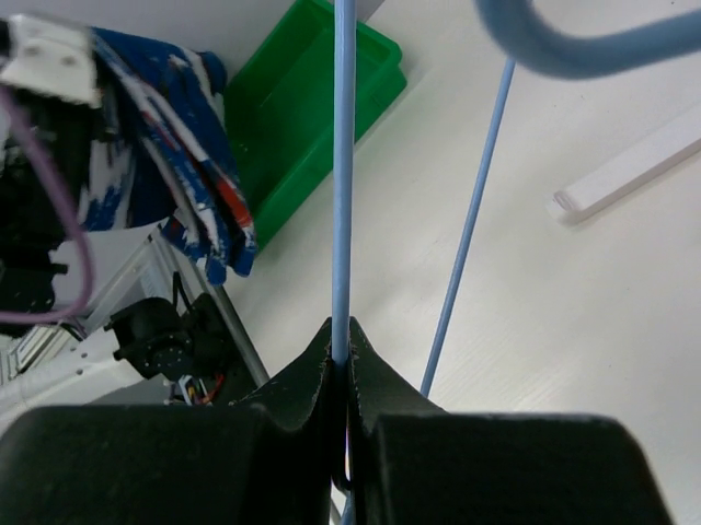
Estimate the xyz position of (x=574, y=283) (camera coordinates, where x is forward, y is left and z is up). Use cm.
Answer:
(39.4, -20.7, -1.6)

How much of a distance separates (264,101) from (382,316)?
0.432 meters

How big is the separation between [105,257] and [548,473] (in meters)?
0.853

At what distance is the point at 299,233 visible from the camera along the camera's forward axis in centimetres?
59.1

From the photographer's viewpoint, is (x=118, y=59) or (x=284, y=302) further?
(x=284, y=302)

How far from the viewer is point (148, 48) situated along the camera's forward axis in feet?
1.461

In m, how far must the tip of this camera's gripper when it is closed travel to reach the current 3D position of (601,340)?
0.317

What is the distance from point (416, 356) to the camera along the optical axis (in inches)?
17.89

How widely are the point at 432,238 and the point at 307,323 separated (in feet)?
0.615

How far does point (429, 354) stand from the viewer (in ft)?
1.468

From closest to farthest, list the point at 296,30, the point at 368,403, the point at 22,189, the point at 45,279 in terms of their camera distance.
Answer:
1. the point at 368,403
2. the point at 22,189
3. the point at 45,279
4. the point at 296,30

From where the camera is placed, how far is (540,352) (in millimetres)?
393

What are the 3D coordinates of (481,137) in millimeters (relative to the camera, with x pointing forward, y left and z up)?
(487, -149, 147)

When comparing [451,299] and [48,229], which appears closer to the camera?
[48,229]

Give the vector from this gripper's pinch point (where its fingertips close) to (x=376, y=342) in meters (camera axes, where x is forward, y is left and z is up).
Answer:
(0.335, -0.033, -0.066)

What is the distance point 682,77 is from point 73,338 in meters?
0.970

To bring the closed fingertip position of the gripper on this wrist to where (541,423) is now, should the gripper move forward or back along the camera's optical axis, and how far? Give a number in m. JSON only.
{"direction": "back", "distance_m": 0.115}

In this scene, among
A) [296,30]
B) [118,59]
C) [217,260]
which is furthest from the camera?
[296,30]

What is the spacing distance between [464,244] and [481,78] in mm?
212

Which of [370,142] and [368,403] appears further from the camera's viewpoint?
[370,142]

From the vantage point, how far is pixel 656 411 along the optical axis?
338 millimetres

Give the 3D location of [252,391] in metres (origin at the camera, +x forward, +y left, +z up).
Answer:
(0.548, 0.125, -0.160)

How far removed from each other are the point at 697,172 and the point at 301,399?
1.430 feet

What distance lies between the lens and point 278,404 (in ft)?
0.253

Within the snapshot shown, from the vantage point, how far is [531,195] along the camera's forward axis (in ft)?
1.437

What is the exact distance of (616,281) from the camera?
1.238ft

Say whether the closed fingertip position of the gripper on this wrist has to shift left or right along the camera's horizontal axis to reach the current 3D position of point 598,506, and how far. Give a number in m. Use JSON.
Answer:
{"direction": "right", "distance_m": 0.021}
